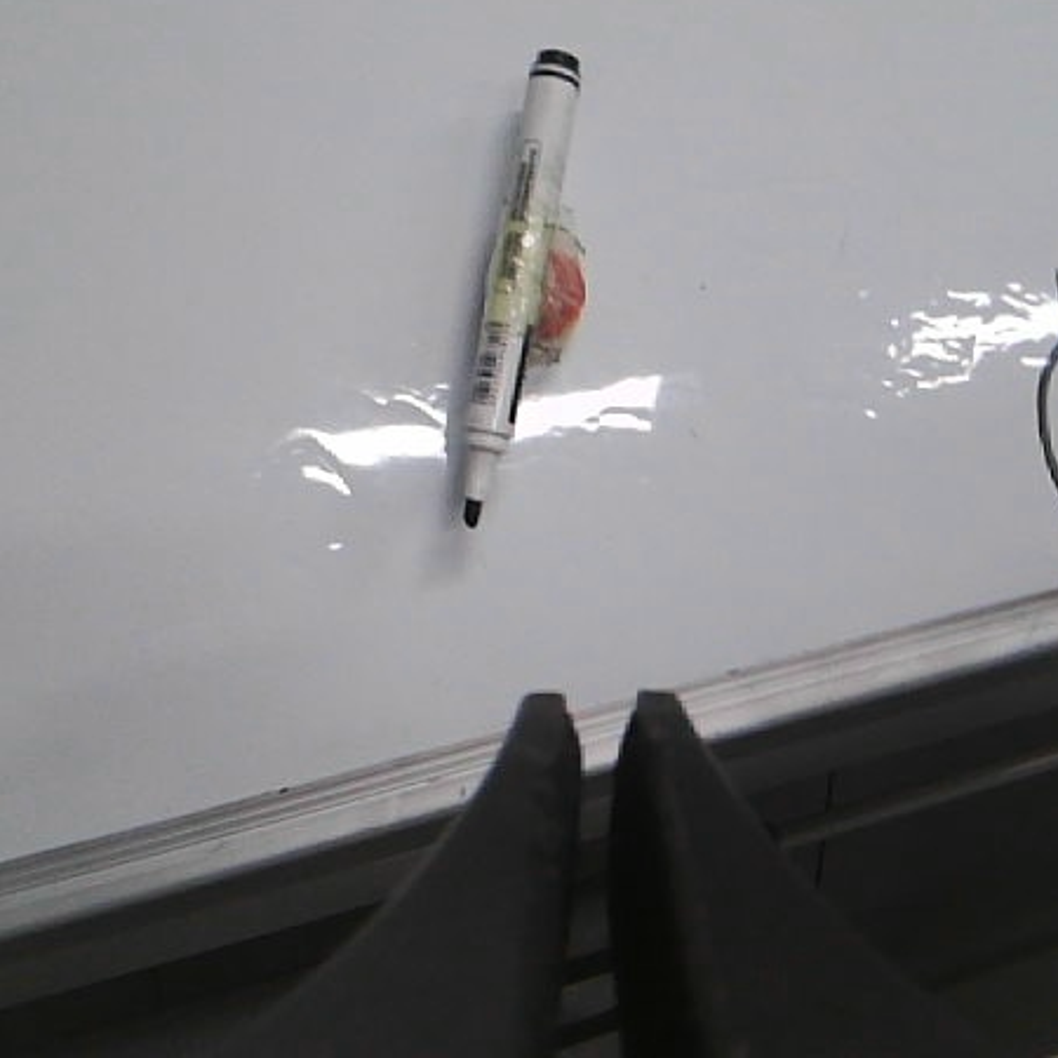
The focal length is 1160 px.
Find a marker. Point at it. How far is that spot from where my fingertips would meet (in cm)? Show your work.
Where the fingertips would meet: at (596, 776), depth: about 11.6 cm
Marker: at (518, 264), depth: about 32.4 cm
Ahead = object depth - fingertip depth = 32.4 - 11.6 = 20.8 cm
Right of the fingertips: about -2.3 cm
Down from the fingertips: about -8.4 cm
Total distance = sqrt(ahead^2 + right^2 + down^2) = sqrt(20.8^2 + (-2.3)^2 + (-8.4)^2) = 22.5 cm
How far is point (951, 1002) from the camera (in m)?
0.593
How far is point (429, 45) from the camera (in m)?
0.346
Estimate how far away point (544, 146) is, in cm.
33.0
